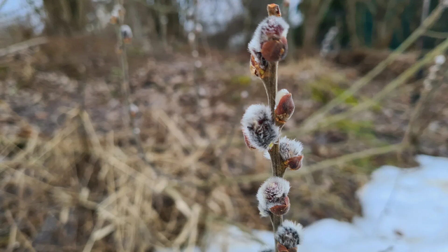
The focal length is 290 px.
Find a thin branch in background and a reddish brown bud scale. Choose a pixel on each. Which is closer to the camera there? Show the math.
Thin branch in background: pixel (422, 102), depth ≈ 33.7 cm
Reddish brown bud scale: pixel (284, 108), depth ≈ 9.1 cm
Compare the depths: 9.1 < 33.7
Closer to the camera: reddish brown bud scale
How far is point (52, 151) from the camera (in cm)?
32.8
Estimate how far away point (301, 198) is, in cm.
33.8
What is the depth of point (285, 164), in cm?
10.4
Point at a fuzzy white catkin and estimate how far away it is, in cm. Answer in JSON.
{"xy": [260, 127], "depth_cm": 9.5}
